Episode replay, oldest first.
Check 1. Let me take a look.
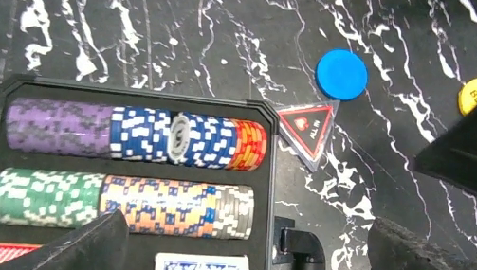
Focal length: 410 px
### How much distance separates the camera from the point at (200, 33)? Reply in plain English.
Its depth is about 0.389 meters.

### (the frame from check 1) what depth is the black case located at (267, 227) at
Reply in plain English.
0.301 meters from the camera.

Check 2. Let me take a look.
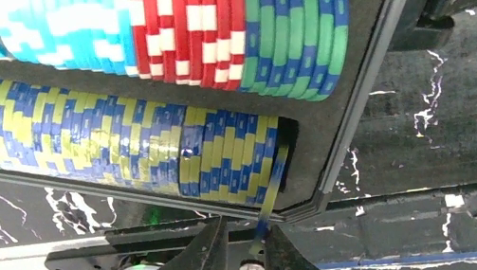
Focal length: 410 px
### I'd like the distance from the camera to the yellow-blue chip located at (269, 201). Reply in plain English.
The depth is 0.139 meters.

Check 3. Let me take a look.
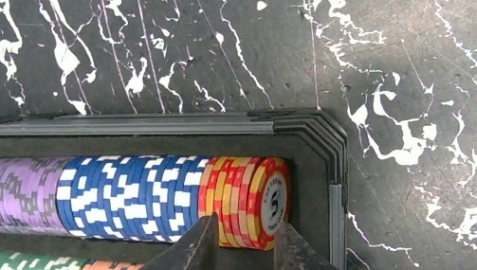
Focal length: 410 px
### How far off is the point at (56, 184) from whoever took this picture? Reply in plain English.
I'd say 0.183 meters.

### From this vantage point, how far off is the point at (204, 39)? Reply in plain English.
It's roughly 0.223 meters from the lens.

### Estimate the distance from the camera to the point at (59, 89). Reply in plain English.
The depth is 0.255 meters.

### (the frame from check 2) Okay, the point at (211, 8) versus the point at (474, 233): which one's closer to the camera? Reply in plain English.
The point at (211, 8) sits closer.

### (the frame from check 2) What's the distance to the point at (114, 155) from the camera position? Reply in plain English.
Roughly 0.138 meters from the viewpoint.

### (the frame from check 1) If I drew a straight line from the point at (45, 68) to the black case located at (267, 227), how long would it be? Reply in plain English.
About 0.233 meters apart.

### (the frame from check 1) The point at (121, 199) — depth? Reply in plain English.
The depth is 0.276 meters.

